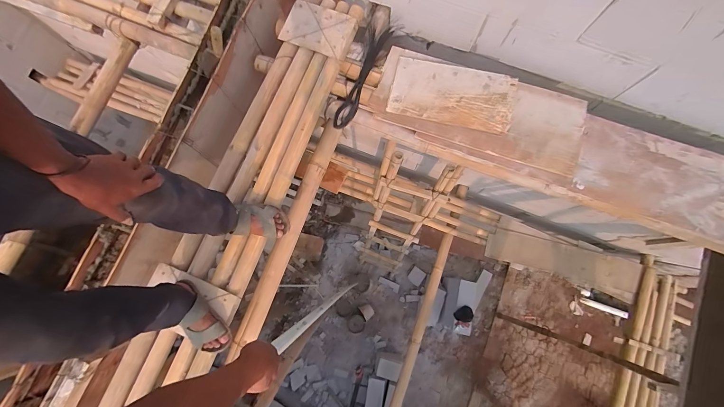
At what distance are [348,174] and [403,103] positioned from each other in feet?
5.67

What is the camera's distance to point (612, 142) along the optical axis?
1.10 meters

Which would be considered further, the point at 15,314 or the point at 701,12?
the point at 701,12

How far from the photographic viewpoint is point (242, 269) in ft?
3.33

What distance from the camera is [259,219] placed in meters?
0.98

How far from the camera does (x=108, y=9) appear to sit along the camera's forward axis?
1.27m

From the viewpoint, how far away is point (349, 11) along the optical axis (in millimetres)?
1157

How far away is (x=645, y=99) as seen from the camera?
121.8 centimetres

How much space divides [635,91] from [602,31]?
34.2cm

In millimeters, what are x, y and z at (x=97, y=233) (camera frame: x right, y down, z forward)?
(-818, 92, 964)

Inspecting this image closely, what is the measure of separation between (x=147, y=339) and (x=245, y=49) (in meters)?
1.09

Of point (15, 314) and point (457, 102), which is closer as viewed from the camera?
point (15, 314)

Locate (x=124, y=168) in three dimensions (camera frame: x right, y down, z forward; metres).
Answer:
(-0.408, -0.060, 0.533)

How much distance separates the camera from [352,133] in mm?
2687

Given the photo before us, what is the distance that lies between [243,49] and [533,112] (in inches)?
43.76

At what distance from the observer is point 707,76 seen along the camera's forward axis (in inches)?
40.99

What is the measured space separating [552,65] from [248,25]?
3.912 feet

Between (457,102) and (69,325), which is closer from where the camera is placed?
(69,325)

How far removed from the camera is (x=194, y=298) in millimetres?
941

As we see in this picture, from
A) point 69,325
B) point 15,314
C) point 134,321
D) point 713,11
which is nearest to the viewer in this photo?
point 15,314

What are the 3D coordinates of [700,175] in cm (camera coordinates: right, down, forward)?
(115.9, -9.5, 106.3)

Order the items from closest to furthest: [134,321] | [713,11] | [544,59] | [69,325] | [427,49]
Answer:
1. [69,325]
2. [134,321]
3. [713,11]
4. [544,59]
5. [427,49]

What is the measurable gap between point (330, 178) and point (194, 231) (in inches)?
77.70
